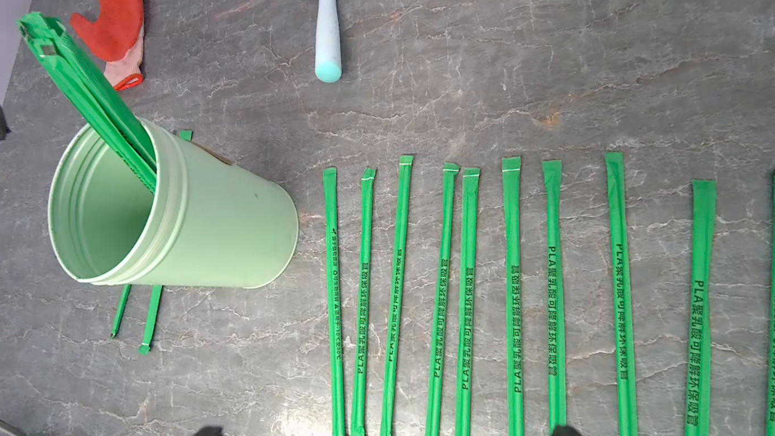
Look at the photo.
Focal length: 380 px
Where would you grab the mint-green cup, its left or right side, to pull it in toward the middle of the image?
right
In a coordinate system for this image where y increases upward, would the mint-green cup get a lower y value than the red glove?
yes
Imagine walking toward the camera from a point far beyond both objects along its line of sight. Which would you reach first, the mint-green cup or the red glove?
the red glove
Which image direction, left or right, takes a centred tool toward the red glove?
left
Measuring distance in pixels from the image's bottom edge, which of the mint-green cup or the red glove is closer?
the mint-green cup
